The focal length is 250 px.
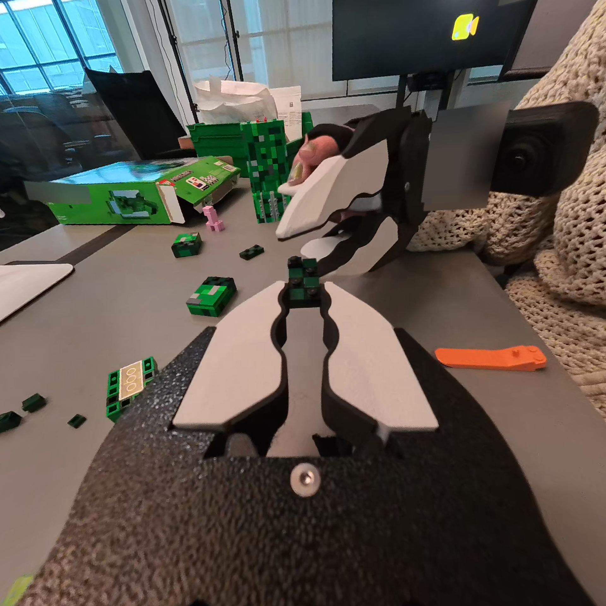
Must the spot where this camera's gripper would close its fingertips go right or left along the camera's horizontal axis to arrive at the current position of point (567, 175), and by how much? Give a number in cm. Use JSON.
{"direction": "right", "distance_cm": 14.6}

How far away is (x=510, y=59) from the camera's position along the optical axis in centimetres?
81.2

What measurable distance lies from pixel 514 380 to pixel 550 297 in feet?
0.514

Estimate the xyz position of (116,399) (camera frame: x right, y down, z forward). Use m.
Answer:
(-0.134, 0.069, 0.183)

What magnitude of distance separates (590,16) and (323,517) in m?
0.381

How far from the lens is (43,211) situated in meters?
2.635

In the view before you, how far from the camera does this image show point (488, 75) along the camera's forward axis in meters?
2.984

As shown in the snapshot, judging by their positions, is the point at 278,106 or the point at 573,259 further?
the point at 278,106

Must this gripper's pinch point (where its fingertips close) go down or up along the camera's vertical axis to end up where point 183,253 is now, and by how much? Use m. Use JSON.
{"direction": "up", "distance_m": 0.063}

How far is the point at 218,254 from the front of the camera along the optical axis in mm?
377

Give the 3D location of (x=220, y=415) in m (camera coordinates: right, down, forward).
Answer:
(-0.021, 0.029, 0.065)

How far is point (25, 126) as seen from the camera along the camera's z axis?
102.54 inches

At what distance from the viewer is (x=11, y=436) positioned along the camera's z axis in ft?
0.597

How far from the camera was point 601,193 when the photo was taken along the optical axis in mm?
178

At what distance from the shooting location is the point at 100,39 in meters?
3.216

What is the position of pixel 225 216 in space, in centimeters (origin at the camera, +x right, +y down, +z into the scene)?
(-15.3, -17.1, 49.9)

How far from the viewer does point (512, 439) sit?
15.5cm

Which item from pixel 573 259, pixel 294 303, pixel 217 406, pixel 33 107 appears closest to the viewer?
pixel 217 406

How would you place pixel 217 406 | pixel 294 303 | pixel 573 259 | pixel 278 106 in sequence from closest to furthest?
pixel 217 406
pixel 294 303
pixel 573 259
pixel 278 106

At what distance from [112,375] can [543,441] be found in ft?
0.980

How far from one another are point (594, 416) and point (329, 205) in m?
0.213

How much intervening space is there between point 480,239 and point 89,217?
67.5 centimetres

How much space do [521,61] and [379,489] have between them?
129.0 centimetres

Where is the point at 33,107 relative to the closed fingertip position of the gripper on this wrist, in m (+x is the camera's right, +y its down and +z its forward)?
(-2.868, -2.078, 2.566)

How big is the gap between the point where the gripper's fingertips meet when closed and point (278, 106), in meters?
0.815

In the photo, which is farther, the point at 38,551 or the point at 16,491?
the point at 16,491

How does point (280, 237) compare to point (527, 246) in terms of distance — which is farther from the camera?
point (527, 246)
